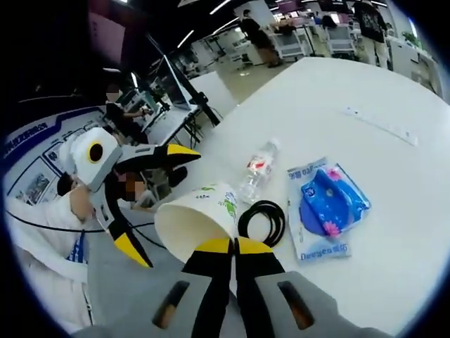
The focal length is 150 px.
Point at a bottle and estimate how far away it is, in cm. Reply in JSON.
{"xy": [260, 167], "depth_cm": 33.5}
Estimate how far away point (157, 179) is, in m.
2.002
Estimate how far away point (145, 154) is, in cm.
18.6
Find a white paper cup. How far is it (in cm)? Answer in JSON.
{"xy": [185, 232], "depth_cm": 11.7}
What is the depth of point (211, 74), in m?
1.781
